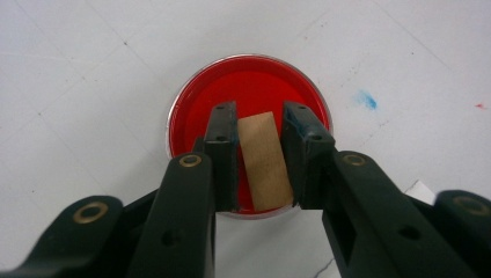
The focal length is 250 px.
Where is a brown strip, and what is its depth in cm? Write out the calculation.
Position in the image: (264, 162)
Opposite edges: (253, 115), (274, 207)
Apparent span = sqrt((274 - 253)**2 + (207 - 115)**2) = 94 px
Physical span ~ 3.8 cm
Distance = focal length * physical span / apparent span = 250 * 3.8 / 94 = 10.1 cm
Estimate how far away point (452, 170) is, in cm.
13.0
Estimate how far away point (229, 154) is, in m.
0.081
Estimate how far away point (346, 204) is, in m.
0.065
